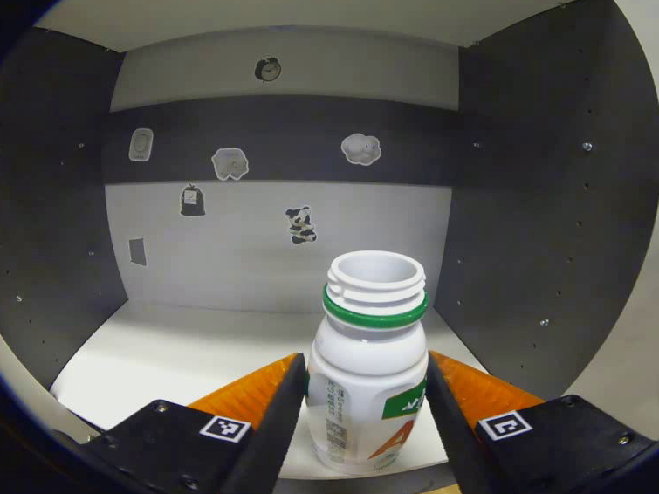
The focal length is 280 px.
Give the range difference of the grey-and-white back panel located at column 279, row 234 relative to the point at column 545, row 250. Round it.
About 7 inches further away.
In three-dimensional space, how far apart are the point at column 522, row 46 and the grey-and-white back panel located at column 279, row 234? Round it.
The distance is about 15 inches.
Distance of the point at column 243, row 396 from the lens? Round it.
It's 4 inches away.
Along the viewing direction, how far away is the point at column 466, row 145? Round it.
I'd say 11 inches.
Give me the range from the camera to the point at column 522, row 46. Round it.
Around 6 inches.
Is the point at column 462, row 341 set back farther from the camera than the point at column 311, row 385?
yes
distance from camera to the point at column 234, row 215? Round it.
13 inches from the camera.
